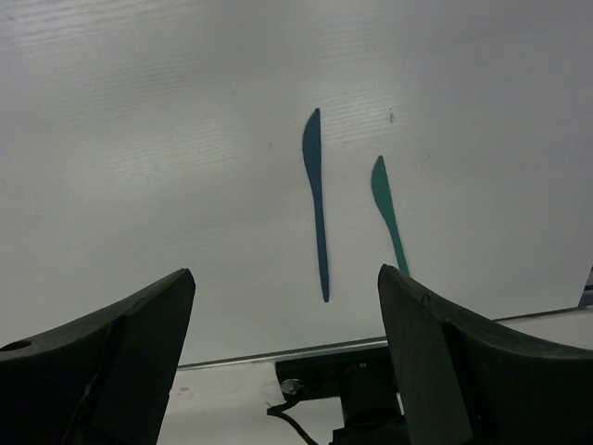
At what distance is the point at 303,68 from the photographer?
24.6 cm

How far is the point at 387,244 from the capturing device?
1.103 ft

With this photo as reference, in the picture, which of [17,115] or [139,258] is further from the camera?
[139,258]

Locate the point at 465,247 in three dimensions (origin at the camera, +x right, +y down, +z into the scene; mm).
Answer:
(158, 21, 343)

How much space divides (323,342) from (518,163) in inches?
10.37

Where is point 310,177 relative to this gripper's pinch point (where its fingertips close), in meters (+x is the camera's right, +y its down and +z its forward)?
(0.015, -0.057, 0.144)

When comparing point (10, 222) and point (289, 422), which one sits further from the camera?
point (289, 422)

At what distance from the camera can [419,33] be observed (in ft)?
0.78

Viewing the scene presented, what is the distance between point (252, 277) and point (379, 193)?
0.14 metres

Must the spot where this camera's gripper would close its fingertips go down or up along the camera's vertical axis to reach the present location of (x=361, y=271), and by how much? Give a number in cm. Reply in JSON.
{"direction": "down", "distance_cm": 2.5}

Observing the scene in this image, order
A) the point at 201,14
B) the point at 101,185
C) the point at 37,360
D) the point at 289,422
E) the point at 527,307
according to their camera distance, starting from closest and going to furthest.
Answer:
the point at 37,360
the point at 201,14
the point at 101,185
the point at 527,307
the point at 289,422

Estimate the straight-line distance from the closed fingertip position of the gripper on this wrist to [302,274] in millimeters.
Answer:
206

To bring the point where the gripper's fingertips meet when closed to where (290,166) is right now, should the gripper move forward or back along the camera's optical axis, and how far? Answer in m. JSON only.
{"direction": "forward", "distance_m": 0.138}

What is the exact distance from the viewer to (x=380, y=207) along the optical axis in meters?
0.31

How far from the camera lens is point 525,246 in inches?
13.63

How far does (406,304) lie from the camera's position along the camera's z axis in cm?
10.8

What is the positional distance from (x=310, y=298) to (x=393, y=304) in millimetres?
253

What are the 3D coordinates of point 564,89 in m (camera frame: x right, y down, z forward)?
(0.195, -0.099, 0.264)

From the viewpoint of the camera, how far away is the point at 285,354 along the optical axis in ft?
1.41

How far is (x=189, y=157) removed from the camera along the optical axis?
0.912 ft

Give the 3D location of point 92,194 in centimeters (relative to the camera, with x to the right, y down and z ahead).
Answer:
(-16.5, -2.5, 29.1)

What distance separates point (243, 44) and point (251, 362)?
33.4cm

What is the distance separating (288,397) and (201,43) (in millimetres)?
400

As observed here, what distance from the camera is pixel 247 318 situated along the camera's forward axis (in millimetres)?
383

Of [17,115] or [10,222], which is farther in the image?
[10,222]

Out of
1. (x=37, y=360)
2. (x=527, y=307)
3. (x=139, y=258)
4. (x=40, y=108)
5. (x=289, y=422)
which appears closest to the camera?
(x=37, y=360)

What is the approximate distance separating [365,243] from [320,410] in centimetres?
26.9
